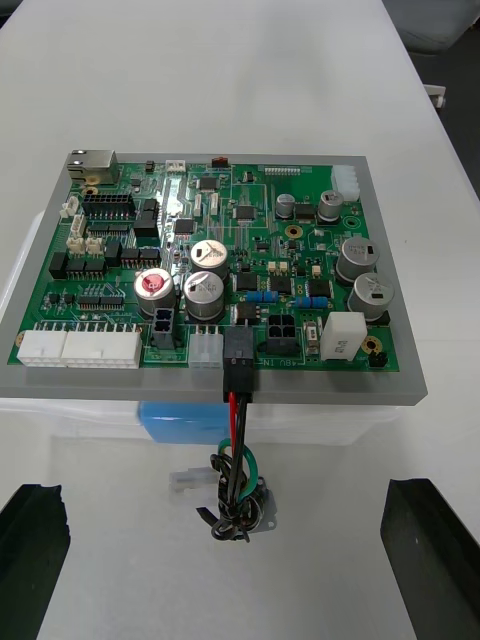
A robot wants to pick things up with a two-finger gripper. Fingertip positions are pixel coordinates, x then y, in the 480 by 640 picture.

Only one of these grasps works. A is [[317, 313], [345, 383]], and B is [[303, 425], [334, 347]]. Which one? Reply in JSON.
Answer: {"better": "A", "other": "finger_hits_object"}

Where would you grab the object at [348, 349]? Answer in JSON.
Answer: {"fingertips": [[315, 392], [349, 301]]}

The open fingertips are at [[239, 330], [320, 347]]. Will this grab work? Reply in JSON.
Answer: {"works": false, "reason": "blocked"}

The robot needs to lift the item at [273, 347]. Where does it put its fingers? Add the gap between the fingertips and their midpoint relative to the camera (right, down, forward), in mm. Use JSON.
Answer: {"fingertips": [[273, 298], [288, 386]], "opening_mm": 45, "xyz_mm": [19, 9, 173]}

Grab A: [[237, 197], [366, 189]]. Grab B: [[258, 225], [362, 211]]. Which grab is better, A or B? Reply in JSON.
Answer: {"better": "B", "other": "slips"}

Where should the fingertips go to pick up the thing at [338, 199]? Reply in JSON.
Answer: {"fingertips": [[249, 207], [366, 219]]}

